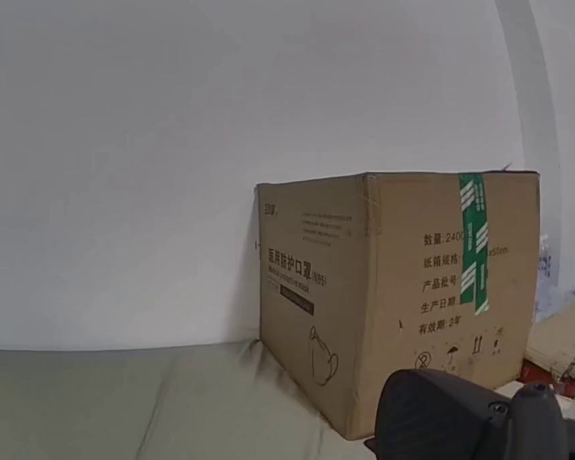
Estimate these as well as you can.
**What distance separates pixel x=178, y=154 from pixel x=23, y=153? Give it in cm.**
47 cm

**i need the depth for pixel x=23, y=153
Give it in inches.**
35 in

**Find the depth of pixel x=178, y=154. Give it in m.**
1.09 m

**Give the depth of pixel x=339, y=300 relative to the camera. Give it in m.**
0.75 m

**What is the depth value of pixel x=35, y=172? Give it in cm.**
92 cm

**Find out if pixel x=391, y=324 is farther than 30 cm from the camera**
yes

